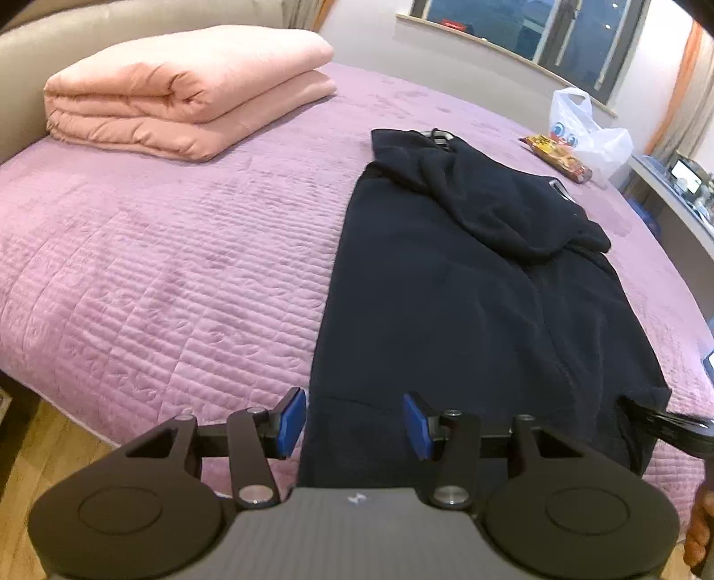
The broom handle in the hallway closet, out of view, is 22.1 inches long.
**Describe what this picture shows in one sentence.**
A dark garment is spread out on a bed with a pink quilted cover, near a folded peach quilt, a snack packet and a white plastic bag, with a gripper in the foreground.

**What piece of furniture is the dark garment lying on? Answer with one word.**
Bed

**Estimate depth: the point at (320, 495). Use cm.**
6.0 centimeters

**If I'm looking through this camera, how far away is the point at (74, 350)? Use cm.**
21.5 centimeters

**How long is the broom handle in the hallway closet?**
The broom handle is 22.1 inches long.

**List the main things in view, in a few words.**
Bed, dark garment, folded quilt, plastic bag, snack packet, window, gripper

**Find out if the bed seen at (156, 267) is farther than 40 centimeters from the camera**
no

